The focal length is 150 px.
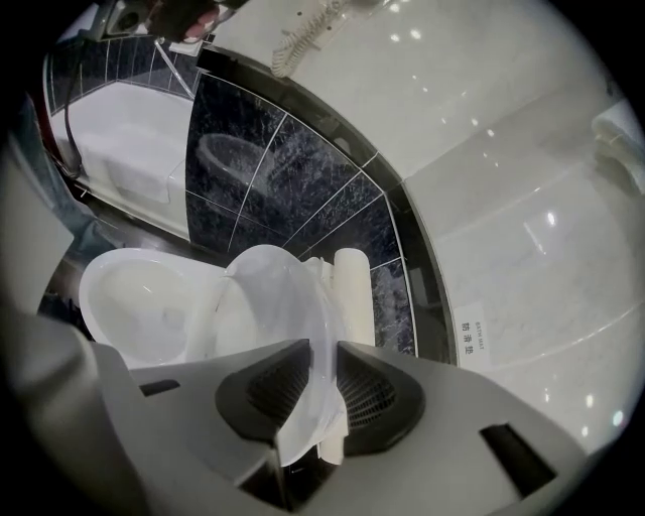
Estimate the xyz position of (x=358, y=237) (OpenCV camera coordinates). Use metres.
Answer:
(0.106, -0.075, 0.460)

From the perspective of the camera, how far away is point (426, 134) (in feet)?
0.838

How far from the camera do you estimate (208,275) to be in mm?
421

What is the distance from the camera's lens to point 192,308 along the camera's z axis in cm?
34.8

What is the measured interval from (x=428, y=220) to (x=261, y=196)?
0.485 meters

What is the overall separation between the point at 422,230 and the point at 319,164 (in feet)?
0.994

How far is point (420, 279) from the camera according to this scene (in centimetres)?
26.3

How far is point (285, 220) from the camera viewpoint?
0.561 meters

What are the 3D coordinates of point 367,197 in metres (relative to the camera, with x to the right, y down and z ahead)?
(0.136, -0.203, 0.446)

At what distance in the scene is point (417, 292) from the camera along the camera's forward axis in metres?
0.259

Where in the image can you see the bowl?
[132,291]

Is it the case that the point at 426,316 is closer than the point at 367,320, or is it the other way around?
the point at 426,316

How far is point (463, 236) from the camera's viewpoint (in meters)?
0.215

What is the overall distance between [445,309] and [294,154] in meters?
0.471

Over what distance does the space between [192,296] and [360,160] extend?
60.4 cm

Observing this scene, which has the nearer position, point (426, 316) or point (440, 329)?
point (440, 329)

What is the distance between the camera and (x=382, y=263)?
0.353m

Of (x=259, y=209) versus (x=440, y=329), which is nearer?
(x=440, y=329)

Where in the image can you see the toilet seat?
(268, 291)
